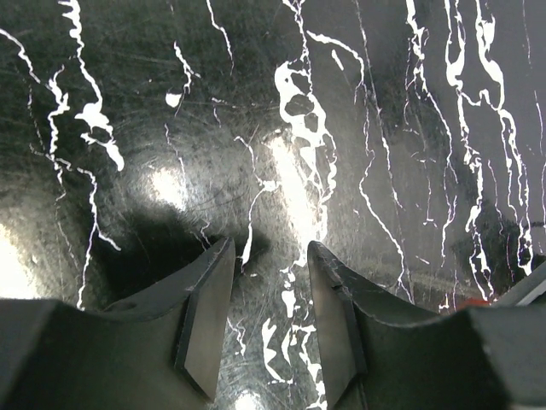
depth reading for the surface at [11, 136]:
114 millimetres.
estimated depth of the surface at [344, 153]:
182 millimetres.
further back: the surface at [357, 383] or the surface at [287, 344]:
The surface at [287, 344].
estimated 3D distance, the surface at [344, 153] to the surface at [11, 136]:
146 millimetres.
